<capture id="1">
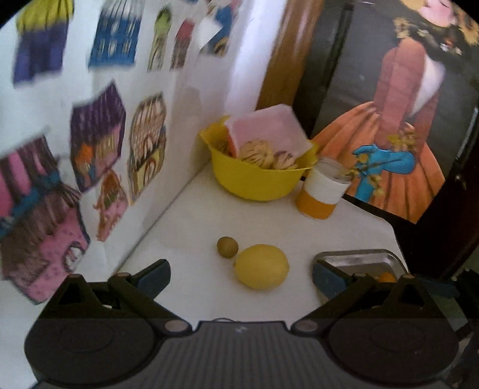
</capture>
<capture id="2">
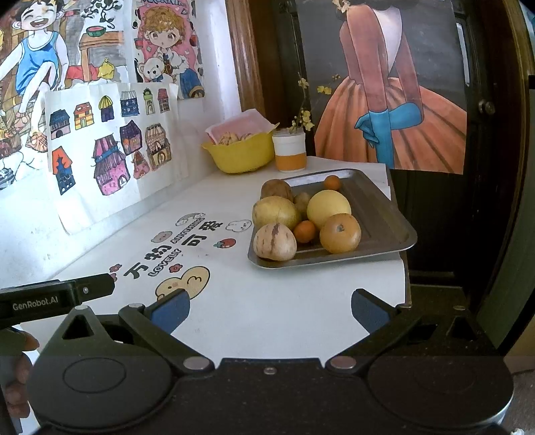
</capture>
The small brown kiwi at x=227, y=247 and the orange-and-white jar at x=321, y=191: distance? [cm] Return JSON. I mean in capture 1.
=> {"value_cm": 20}
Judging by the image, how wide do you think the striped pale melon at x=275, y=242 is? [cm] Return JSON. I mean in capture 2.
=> {"value_cm": 5}
